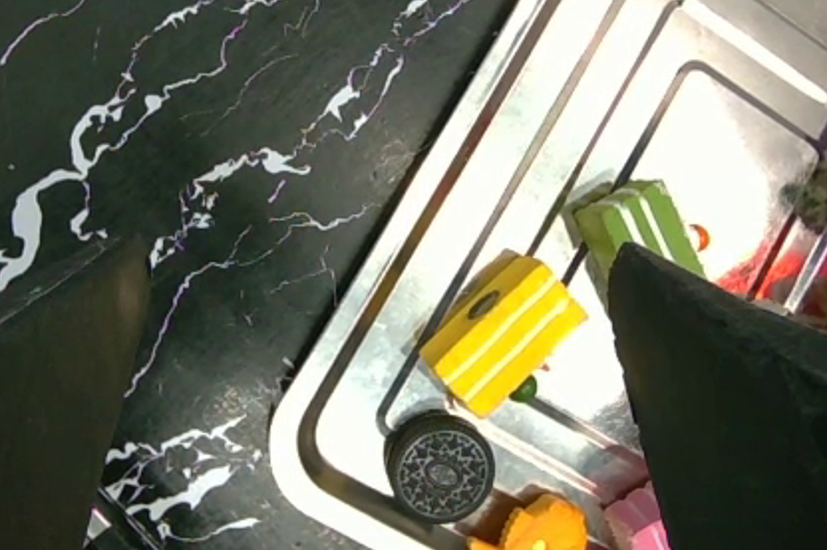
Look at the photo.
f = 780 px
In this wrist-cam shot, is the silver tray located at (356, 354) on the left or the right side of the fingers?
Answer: left
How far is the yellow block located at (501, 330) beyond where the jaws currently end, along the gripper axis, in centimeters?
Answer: approximately 7.2cm
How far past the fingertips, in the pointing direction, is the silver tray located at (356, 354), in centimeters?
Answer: approximately 7.2cm
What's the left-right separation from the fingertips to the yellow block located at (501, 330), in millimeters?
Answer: right: 50mm
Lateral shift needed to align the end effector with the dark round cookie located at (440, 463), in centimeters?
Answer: right: 2.6cm
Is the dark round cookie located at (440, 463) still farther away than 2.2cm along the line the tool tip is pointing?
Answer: yes
